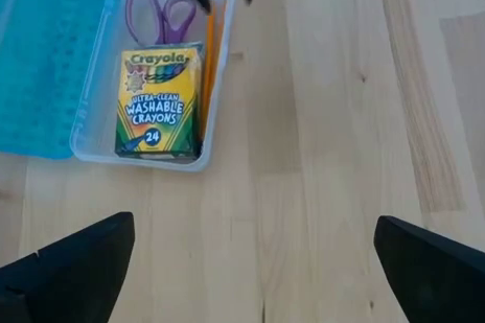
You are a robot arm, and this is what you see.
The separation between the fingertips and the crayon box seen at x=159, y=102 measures 0.214 m.
